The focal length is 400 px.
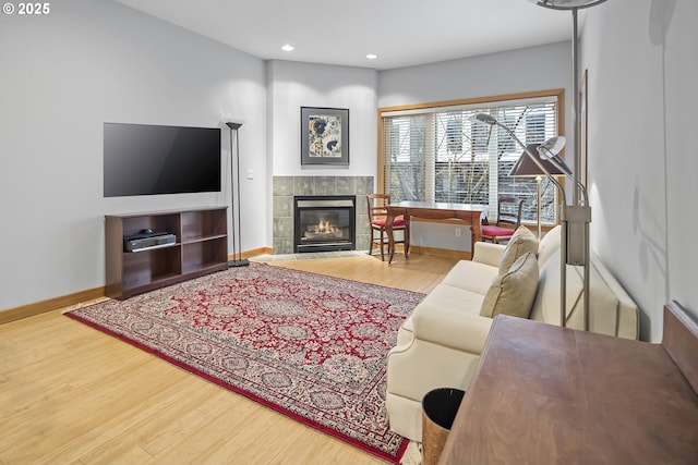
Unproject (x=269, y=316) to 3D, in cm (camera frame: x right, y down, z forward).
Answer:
(-64, 68, 321)

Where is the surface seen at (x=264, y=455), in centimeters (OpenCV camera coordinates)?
(-35, 92, 164)

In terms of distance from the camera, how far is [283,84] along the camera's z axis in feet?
18.4

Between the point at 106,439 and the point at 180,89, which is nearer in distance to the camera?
the point at 106,439

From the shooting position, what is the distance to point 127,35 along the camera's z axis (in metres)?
3.86

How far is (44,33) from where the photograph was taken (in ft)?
10.6

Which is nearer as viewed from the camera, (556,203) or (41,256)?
(41,256)

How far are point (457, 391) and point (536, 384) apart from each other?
0.79 metres

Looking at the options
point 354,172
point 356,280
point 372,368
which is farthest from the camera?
point 354,172

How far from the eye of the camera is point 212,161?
4.77 m

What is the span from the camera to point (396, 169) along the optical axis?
621 centimetres

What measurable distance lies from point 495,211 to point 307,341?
3776 millimetres

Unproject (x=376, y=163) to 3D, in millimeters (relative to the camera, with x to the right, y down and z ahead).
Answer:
(432, -1068, 6199)

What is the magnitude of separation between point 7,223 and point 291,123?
11.5ft

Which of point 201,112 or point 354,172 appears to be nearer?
point 201,112

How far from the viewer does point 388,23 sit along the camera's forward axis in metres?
4.28

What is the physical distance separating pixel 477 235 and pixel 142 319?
11.3 feet

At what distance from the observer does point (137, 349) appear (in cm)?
263

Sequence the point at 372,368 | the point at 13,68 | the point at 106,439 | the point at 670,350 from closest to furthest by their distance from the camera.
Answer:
the point at 670,350
the point at 106,439
the point at 372,368
the point at 13,68

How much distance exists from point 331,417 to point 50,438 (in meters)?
1.23

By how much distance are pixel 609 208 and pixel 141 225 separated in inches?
156

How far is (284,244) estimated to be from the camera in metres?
5.76

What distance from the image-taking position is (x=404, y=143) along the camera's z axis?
6121 millimetres
